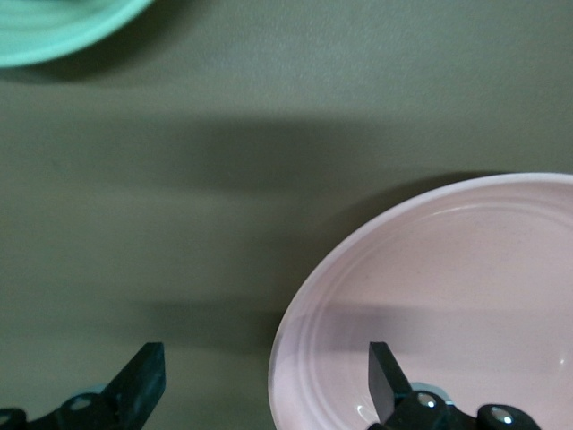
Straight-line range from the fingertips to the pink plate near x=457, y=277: 95 mm.
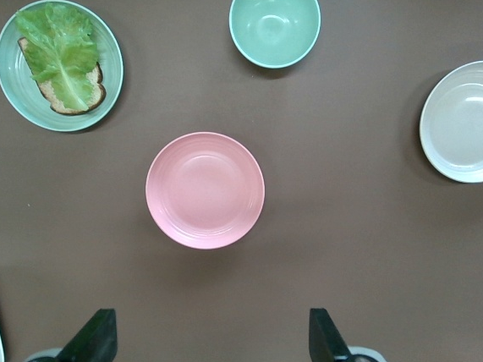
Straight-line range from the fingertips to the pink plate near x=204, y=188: 409 mm.
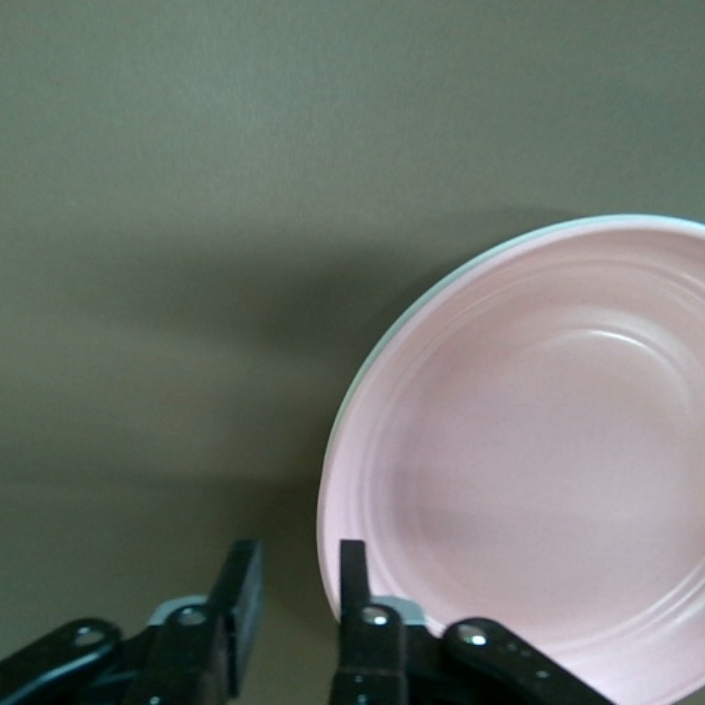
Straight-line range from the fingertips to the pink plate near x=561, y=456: 115 mm.
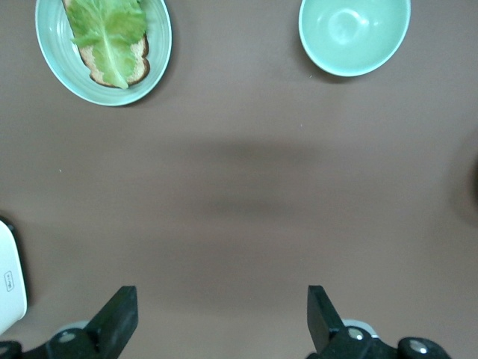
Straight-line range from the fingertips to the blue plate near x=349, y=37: 391 mm.
